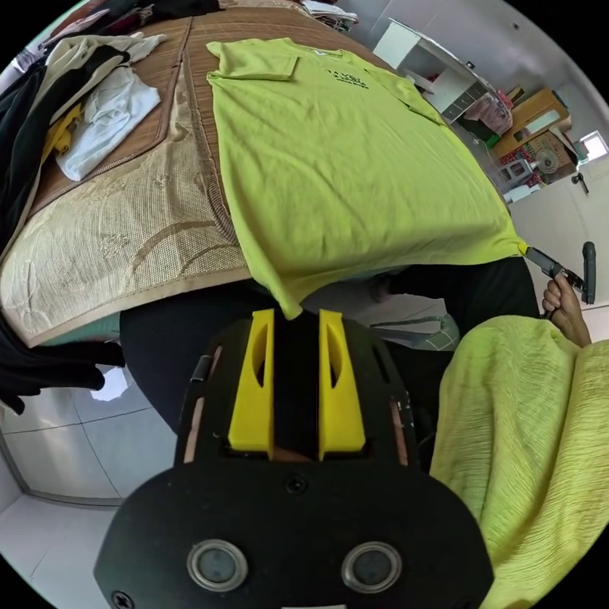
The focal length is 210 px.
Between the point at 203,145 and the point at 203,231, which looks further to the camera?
the point at 203,145

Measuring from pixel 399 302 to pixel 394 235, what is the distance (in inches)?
32.43

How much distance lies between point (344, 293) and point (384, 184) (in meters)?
0.690

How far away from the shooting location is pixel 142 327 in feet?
0.500

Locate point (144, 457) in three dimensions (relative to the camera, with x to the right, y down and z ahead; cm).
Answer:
(-62.2, 58.5, 54.6)

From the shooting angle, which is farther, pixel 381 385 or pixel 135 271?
pixel 135 271

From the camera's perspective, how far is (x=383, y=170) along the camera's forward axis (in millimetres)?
243

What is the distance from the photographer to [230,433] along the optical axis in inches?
2.31

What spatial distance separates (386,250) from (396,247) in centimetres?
1.5

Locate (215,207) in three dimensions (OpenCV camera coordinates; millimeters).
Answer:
(-76, -85, 165)

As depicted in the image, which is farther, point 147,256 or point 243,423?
point 147,256

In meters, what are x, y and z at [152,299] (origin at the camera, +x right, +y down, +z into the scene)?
(-0.119, -0.006, 0.143)

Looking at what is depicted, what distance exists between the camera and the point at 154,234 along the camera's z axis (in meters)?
0.141

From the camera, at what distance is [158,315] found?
15.4 centimetres

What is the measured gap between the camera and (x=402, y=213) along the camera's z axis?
233mm

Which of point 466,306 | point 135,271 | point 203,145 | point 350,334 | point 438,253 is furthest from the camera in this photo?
point 466,306

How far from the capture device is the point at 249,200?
17.2cm

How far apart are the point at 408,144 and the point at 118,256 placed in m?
0.467

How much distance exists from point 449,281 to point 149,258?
2.097 ft

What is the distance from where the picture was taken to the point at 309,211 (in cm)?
19.2

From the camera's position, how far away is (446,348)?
1.010 feet

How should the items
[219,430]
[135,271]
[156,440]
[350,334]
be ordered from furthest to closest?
[156,440], [135,271], [350,334], [219,430]

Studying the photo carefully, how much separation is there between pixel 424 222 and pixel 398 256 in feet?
0.194
